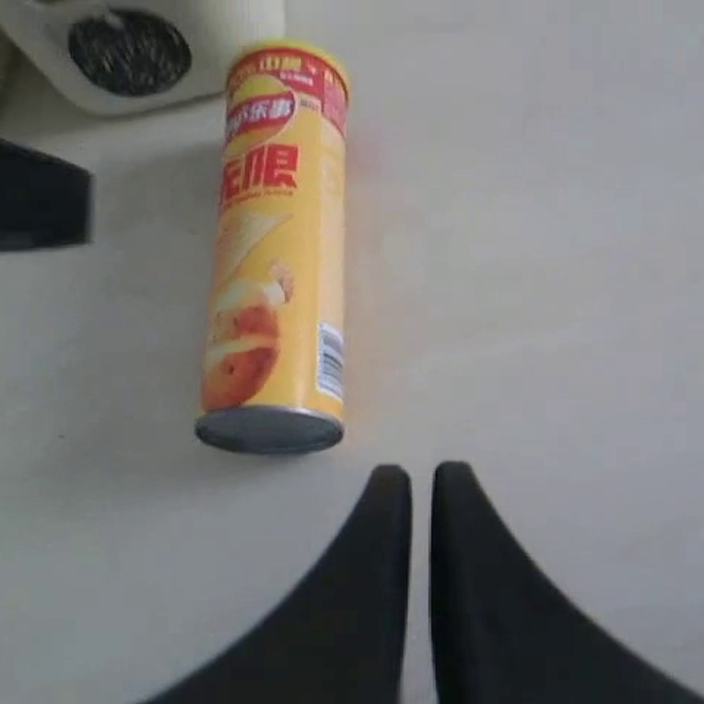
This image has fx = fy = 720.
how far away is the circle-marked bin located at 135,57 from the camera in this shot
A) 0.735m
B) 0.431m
B

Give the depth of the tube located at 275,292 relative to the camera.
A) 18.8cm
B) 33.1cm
B

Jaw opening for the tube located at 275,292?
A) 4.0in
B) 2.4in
B

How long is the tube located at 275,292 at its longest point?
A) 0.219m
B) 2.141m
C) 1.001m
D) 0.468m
A

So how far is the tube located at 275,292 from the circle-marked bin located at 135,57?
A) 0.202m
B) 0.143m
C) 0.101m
A

